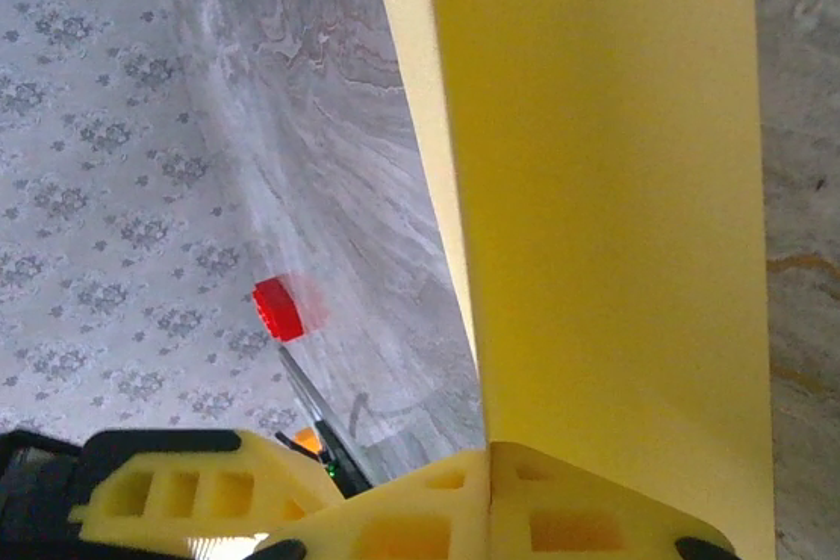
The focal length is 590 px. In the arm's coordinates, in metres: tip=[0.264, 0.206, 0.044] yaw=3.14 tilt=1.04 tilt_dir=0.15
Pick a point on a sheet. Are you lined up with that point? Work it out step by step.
Sheet: pixel (604, 191)
Where the gripper would land if lowered vertically: (614, 410)
Error right in the image ≈ -0.009 m
Error up in the image ≈ 0.038 m
Image right, in the arm's axes = (cos(yaw), sin(yaw)) = (cos(3.14), sin(3.14)) = (-1.000, 0.002)
Image up, in the arm's axes = (-sin(yaw), cos(yaw)) = (-0.002, -1.000)
Move = error right × image right + error up × image up = -0.009 × (-1.000, 0.002) + 0.038 × (-0.002, -1.000) = (0.009, -0.038) m
New position = tip + move = (0.264, 0.206) + (0.009, -0.038) = (0.273, 0.168) m
Distance to move = √(0.009² + (-0.038)²) = 0.039 m
Lined up (within 0.02 m)? 0.039 ≥ 0.02, so no
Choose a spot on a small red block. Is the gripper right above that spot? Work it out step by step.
Small red block: pixel (279, 308)
Where the gripper would land if lowered vertically: (614, 410)
Error right in the image ≈ -0.359 m
Error up in the image ≈ -0.211 m, after correcting for the viewing angle (in raw pixels, the point is above the landing spot)
Image right, in the arm's axes = (cos(yaw), sin(yaw)) = (cos(3.14), sin(3.14)) = (-1.000, 0.002)
Image up, in the arm's axes = (-sin(yaw), cos(yaw)) = (-0.002, -1.000)
Move = error right × image right + error up × image up = -0.359 × (-1.000, 0.002) + (-0.211) × (-0.002, -1.000) = (0.359, 0.210) m
New position = tip + move = (0.264, 0.206) + (0.359, 0.210) = (0.623, 0.416) m
Distance to move = √(0.359² + 0.210²) = 0.416 m
Lined up (within 0.02 m)? 0.416 ≥ 0.02, so no
